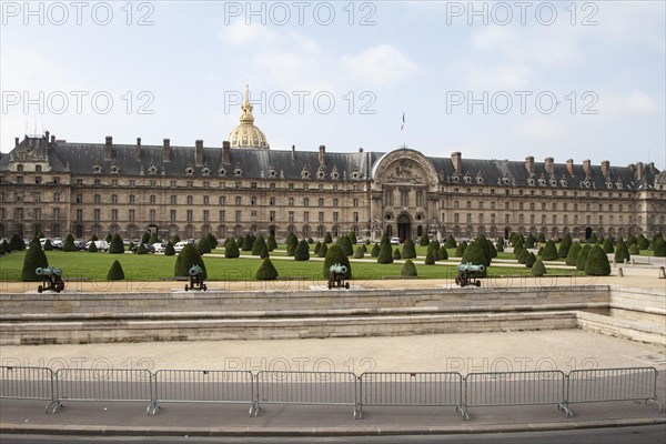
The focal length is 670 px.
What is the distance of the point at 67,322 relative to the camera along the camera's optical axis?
20.7 m

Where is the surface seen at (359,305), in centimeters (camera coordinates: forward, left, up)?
(2272, -89, -285)

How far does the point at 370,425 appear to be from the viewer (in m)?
11.3

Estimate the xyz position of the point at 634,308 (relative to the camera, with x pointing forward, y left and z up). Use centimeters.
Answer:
(2383, -1075, -307)

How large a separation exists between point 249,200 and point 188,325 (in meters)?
58.1

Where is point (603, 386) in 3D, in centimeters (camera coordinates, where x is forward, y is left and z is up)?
(1347, -545, -332)

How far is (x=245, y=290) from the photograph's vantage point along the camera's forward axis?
23.5 meters

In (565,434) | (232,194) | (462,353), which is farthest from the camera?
(232,194)

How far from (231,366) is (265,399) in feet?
14.3

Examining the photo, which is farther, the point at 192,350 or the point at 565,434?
the point at 192,350

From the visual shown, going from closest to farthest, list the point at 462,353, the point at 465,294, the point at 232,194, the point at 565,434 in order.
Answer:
1. the point at 565,434
2. the point at 462,353
3. the point at 465,294
4. the point at 232,194

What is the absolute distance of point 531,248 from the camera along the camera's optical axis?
198 feet

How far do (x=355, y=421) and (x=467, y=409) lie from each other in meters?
2.13

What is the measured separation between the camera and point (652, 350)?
1912 centimetres

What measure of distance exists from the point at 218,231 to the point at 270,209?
263 inches

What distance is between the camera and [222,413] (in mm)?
11844

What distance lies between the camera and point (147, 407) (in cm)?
1198

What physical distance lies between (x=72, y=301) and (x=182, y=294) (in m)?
3.41

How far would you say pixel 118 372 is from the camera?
15.4 m

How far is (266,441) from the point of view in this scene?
10.9 metres

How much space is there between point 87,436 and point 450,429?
19.7ft

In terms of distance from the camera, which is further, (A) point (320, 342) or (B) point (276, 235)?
(B) point (276, 235)

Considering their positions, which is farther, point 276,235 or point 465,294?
point 276,235
